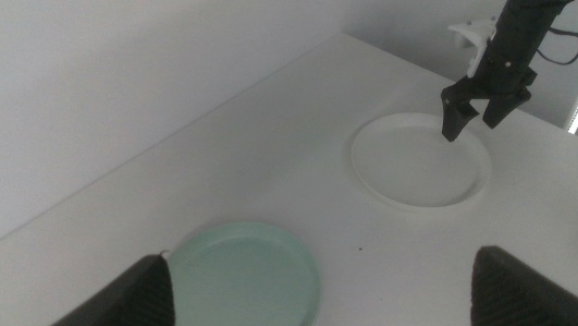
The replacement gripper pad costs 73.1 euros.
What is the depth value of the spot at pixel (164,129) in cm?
About 75.8 cm
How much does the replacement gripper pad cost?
The replacement gripper pad costs 73.1 euros.
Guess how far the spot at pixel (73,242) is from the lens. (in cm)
About 64.2 cm
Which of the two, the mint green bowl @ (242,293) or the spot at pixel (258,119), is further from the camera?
The spot at pixel (258,119)
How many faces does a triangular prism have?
A triangular prism has five faces.
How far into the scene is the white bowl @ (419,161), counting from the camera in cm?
About 69.0 cm
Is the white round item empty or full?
It looks empty.
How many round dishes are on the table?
There are two round dishes on the table.
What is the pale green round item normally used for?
It is normally used for holding or serving food.
